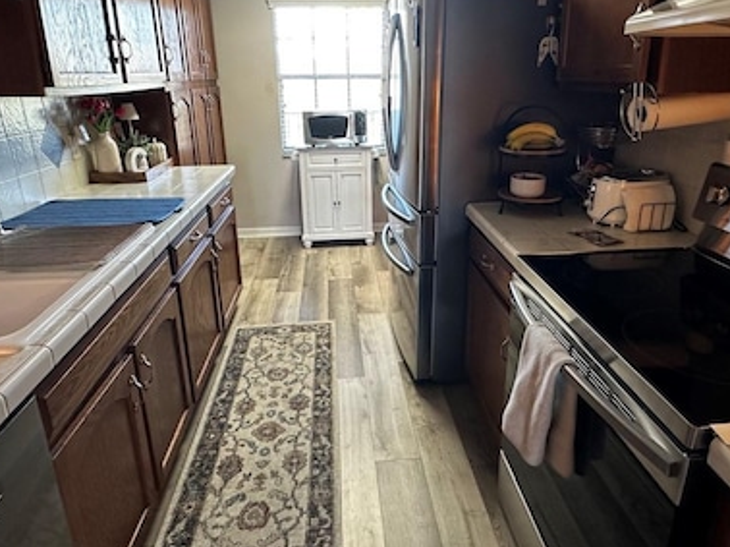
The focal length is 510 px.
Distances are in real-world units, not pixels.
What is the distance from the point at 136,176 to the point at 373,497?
71.9 inches

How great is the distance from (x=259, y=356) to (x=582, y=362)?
1948 millimetres

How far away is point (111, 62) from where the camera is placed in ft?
6.57

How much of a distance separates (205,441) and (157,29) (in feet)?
6.73

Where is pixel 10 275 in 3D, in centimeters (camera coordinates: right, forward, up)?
(-94, 137, 0)

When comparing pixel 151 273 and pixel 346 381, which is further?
pixel 346 381

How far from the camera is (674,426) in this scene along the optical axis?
81 cm

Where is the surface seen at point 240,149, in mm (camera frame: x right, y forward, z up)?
(-1080, 4352, 1097)

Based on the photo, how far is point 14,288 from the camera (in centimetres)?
135

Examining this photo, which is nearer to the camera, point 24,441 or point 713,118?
point 24,441

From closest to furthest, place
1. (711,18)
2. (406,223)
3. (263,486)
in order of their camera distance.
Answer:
(711,18), (263,486), (406,223)

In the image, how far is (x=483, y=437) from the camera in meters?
2.10

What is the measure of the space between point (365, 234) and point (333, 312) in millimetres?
1315

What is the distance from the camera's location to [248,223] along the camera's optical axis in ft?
15.1

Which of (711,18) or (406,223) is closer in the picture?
(711,18)

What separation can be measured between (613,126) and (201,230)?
1.82 metres

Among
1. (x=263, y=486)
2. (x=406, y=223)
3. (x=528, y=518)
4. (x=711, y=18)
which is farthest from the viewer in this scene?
(x=406, y=223)

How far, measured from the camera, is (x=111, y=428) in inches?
55.1

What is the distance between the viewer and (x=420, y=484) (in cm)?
192

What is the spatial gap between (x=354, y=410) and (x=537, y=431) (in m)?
1.19

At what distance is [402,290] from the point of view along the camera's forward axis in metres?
2.64

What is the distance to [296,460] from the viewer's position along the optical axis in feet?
6.69

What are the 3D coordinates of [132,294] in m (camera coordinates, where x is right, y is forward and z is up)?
(-0.67, 1.48, -0.05)
